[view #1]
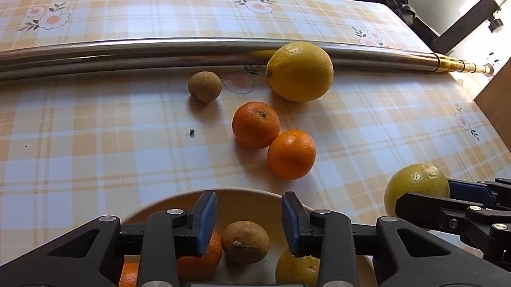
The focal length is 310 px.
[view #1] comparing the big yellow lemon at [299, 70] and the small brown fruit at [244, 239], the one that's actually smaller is the small brown fruit.
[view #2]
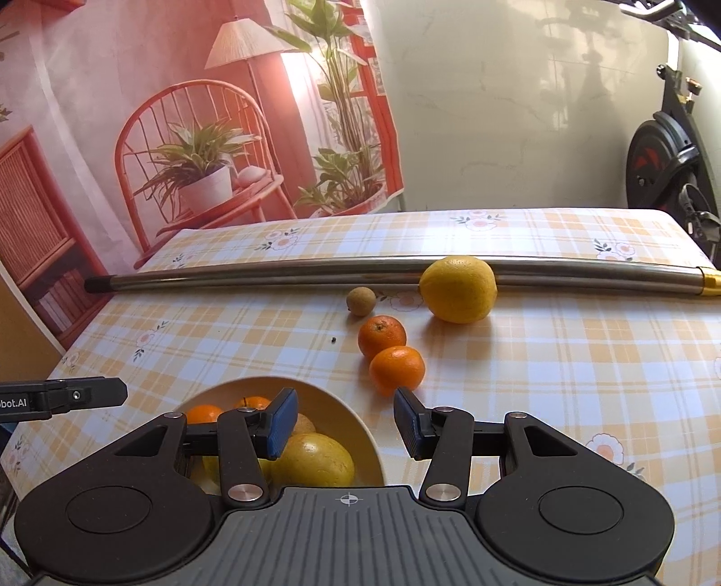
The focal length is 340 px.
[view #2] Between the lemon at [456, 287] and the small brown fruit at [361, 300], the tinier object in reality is the small brown fruit.
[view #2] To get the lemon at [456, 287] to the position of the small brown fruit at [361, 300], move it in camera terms 2.8 inches to the left, 0.3 inches down and 2.2 inches forward.
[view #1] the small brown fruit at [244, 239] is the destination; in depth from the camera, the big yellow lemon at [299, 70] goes closer
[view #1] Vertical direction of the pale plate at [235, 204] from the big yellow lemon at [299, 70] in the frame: down
